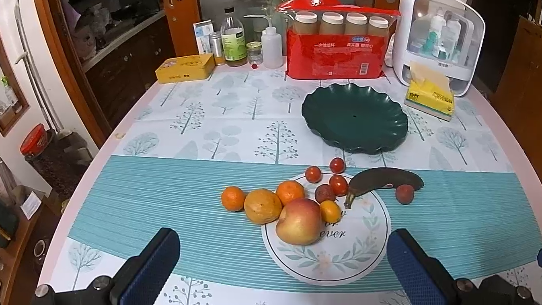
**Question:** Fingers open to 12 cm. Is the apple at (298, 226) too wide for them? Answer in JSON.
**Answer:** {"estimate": false}

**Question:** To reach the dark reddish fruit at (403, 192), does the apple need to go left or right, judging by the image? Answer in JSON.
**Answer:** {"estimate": "right"}

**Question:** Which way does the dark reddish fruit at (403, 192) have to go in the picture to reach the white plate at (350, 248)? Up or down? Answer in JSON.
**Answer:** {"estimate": "down"}

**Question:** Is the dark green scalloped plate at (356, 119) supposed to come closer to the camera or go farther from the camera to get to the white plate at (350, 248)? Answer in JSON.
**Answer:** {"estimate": "closer"}

